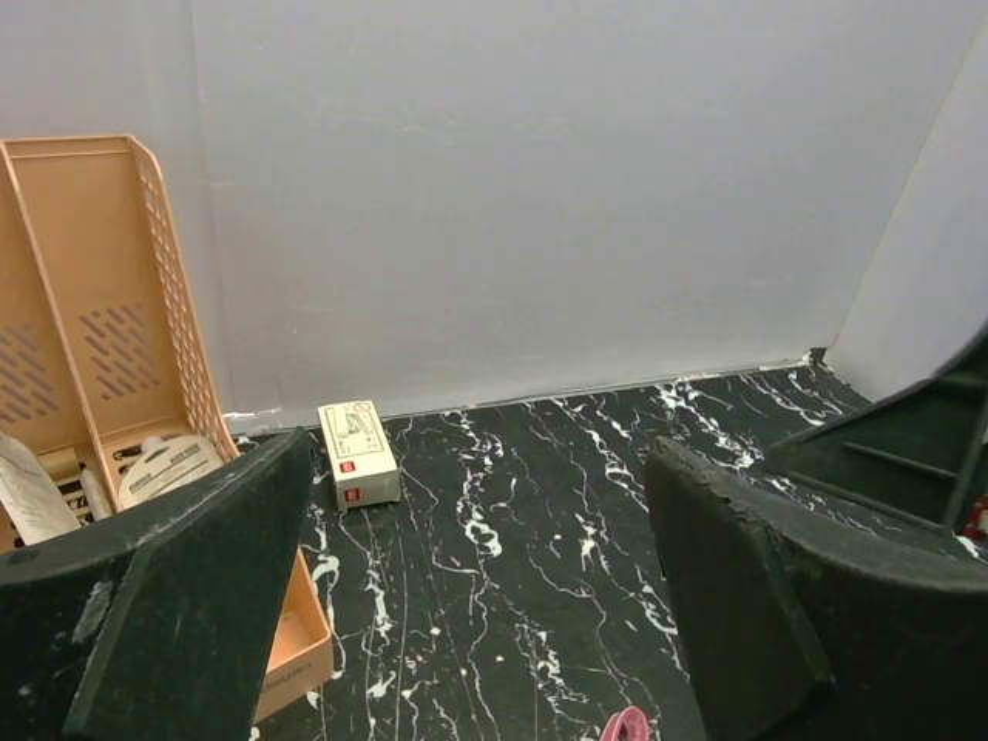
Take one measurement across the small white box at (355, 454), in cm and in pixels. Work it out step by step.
Actual span ≈ 5.0 cm
Edges: (331, 459), (389, 447)
Span in pixels = √((389 − 331)² + (459 − 447)²) = 59 px
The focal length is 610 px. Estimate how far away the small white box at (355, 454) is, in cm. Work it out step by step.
Depth = focal length × actual span / span in pixels = 610 × 5.0 / 59 = 51.7 cm
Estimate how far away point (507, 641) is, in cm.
42.3
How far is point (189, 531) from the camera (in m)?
0.088
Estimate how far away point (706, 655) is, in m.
0.108
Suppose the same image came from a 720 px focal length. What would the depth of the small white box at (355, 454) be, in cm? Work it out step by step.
Depth = focal length × actual span / span in pixels = 720 × 5.0 / 59 = 61.0 cm
